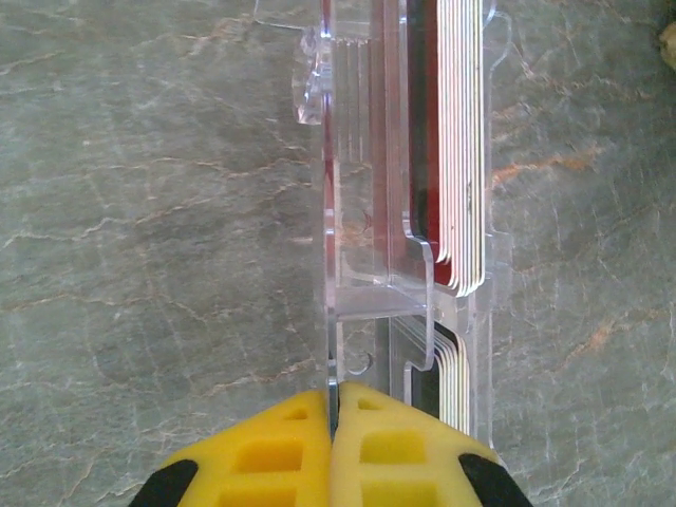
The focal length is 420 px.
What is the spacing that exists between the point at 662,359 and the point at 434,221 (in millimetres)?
246

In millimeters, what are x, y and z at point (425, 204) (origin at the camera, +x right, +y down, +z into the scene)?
(23, -13, 104)

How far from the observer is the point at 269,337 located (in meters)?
0.17

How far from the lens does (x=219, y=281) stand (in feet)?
0.54

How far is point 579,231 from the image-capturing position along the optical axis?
0.739 feet

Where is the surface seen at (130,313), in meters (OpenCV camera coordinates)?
(-0.075, 0.022, 0.153)

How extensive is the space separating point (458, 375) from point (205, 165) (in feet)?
0.38

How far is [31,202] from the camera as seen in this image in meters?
0.14

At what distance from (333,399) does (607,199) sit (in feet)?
0.73

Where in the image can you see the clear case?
(364, 211)

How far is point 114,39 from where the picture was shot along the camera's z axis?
0.15 meters

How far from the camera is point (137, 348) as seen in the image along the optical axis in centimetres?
15.5

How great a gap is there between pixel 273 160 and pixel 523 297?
0.14 metres

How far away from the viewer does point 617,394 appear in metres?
0.24

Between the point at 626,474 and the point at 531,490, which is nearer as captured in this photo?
the point at 531,490

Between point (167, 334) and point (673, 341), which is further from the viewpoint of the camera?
point (673, 341)

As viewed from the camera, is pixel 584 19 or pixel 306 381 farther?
pixel 584 19

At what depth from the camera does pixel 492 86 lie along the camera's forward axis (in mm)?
202
